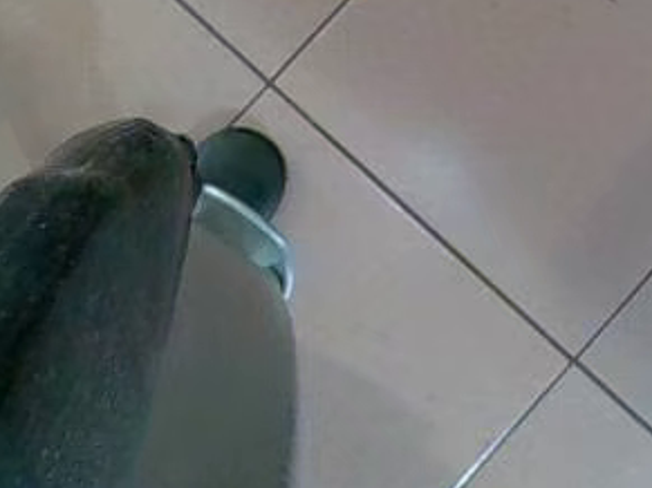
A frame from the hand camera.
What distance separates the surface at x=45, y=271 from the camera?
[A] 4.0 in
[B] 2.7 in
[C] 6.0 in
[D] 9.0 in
B
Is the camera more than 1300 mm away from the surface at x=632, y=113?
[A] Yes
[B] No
B
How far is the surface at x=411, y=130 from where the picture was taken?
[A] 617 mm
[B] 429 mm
A
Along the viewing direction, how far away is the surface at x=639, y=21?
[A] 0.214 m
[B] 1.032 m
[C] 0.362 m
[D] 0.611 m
D
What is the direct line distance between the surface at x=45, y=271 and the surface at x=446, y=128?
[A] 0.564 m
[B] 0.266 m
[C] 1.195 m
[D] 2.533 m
A
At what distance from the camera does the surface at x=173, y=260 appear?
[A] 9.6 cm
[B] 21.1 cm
A
